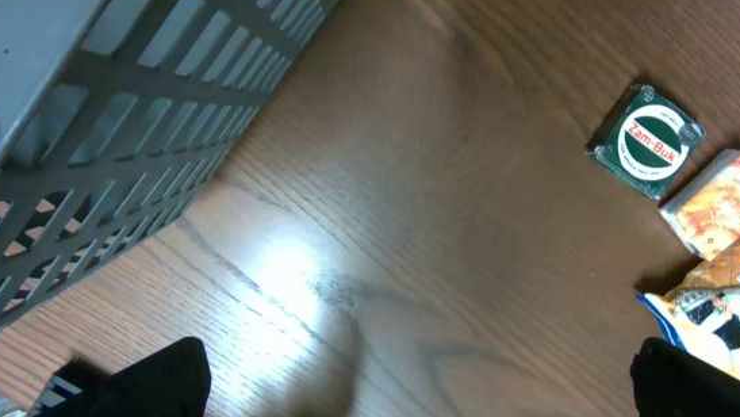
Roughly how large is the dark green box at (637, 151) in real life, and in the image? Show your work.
Physical size ~ 6.6 cm
Opposite edges: (618, 178), (671, 104)
Apparent size = sqrt((671 - 618)**2 + (178 - 104)**2) = 91 px
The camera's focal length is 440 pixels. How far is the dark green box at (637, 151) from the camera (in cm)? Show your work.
Depth = focal length * physical size / apparent size = 440 * 6.6 / 91 = 31.9 cm
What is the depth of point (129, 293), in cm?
35.0
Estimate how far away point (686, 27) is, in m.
0.340
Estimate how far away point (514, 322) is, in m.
0.369
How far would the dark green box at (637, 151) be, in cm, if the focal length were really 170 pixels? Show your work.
Depth = focal length * physical size / apparent size = 170 * 6.6 / 91 = 12.3 cm
